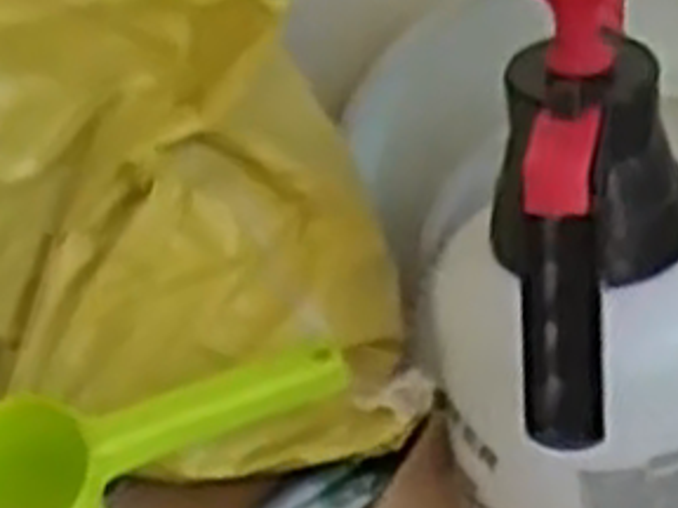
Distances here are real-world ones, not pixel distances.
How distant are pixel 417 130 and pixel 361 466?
0.170 m

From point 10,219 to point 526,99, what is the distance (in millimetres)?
208

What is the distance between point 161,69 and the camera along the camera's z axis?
65.9 cm

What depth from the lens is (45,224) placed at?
686 millimetres

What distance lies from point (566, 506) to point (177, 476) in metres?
0.142

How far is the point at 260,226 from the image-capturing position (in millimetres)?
681

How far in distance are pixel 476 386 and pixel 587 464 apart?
0.167 ft

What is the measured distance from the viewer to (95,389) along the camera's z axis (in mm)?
676

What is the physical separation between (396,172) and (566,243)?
226 mm

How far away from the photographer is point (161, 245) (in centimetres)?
66.8

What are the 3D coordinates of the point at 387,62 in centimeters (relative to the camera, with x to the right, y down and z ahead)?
(2.1, -8.3, 76.5)

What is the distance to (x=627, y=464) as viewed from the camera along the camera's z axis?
628 millimetres

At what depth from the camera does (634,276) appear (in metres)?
0.620

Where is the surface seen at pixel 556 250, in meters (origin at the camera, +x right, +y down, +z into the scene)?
(0.070, -0.001, 0.568)

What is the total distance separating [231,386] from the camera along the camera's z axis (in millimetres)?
634

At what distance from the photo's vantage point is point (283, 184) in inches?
27.26

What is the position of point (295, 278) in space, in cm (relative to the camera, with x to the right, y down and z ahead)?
(-1.6, 0.9, 67.9)
